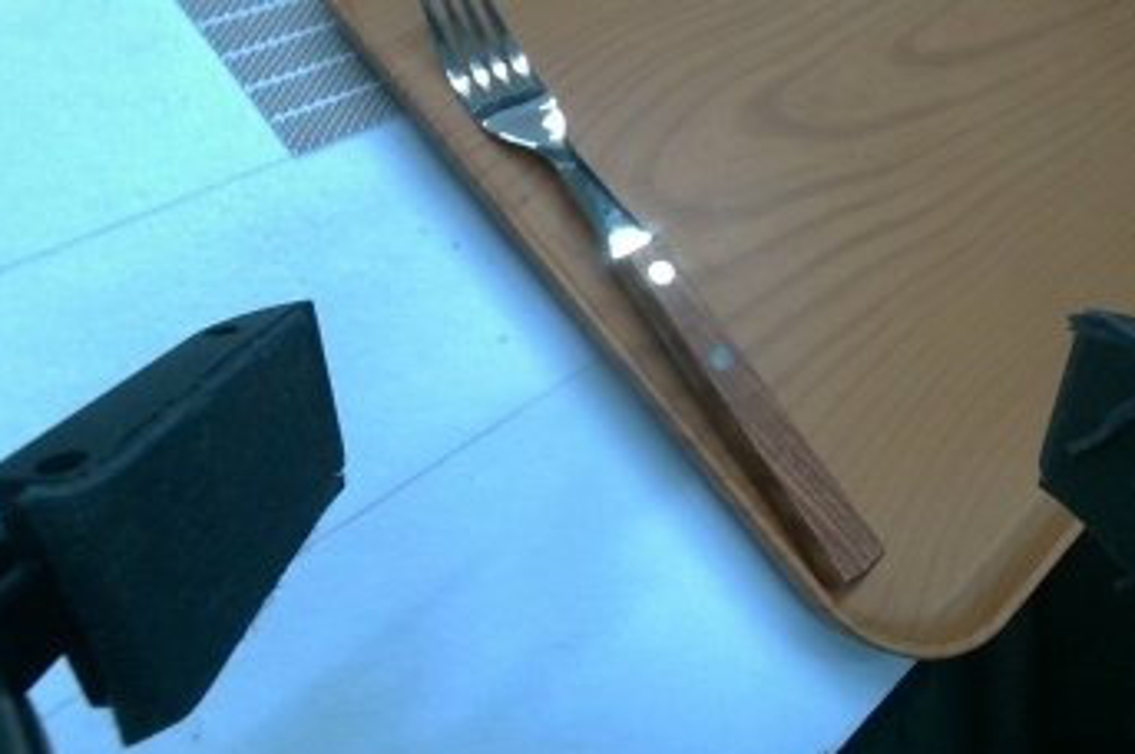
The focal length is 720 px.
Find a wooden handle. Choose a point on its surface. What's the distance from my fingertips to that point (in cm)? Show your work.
Where the fingertips would meet: at (674, 366), depth ≈ 10.8 cm
Wooden handle: at (828, 534), depth ≈ 18.0 cm
Ahead = object depth - fingertip depth = 18.0 - 10.8 = 7.2 cm
Right of the fingertips ≈ 4.2 cm
Down from the fingertips ≈ 3.9 cm
Straight-line distance = √(ahead² + right² + down²) = √(7.2² + 4.2² + 3.9²) = 9.2 cm
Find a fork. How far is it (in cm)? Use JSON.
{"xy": [511, 107], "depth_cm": 20.5}
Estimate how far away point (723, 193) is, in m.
0.214
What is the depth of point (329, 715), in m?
0.143
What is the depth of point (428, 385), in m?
0.175
